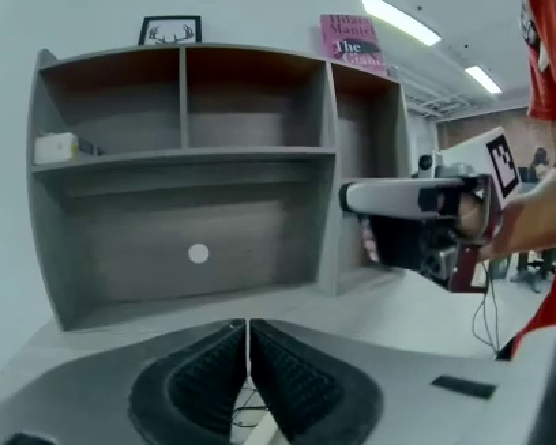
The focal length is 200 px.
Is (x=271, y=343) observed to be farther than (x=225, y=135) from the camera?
No

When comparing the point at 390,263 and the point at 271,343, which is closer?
the point at 271,343

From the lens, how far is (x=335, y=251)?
46.3 centimetres

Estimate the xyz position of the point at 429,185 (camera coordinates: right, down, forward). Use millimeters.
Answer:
(111, -26, 135)

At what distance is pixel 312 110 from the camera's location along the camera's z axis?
46.9 cm

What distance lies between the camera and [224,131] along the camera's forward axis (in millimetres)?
451

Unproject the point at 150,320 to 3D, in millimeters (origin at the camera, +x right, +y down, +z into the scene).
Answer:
(-256, 209, 351)

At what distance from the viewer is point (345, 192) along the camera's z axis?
0.16 metres

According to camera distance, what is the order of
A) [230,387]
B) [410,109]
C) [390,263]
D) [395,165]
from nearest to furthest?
[230,387], [390,263], [395,165], [410,109]

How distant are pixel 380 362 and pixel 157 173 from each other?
18.64 inches

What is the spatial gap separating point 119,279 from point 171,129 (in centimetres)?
38.4

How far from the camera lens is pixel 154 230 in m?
0.42

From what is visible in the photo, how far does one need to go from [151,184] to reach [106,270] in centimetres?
24.1

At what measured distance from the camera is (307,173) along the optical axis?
0.53 metres

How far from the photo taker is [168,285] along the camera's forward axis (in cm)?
44.7

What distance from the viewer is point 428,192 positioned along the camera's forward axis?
13.6 centimetres

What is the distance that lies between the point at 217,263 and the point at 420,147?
428.2 cm
